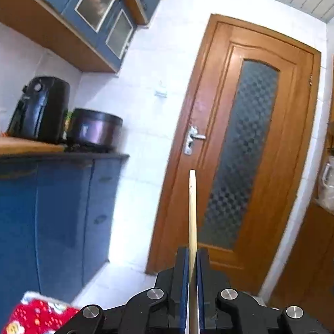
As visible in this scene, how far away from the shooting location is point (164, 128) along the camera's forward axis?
1.297 meters

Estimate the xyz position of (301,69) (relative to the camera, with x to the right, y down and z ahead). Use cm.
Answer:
(89.7, -73.8, 113.4)

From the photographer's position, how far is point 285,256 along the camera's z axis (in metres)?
1.140

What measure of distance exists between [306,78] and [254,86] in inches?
16.27

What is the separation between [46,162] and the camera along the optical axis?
601 millimetres

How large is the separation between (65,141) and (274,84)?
4.327 ft

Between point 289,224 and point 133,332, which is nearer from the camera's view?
point 133,332

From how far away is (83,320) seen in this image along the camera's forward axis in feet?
0.157

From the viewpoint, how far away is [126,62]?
1316 mm

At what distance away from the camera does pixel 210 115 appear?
1251 millimetres

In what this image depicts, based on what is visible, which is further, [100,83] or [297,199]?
[100,83]

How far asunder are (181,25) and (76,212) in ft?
4.468

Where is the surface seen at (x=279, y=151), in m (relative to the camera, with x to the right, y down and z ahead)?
(0.708, -0.115, 1.188)

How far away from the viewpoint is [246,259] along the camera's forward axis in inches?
48.79

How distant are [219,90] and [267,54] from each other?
462 mm

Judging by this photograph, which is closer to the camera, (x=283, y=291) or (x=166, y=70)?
(x=283, y=291)

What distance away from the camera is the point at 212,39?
48.16 inches
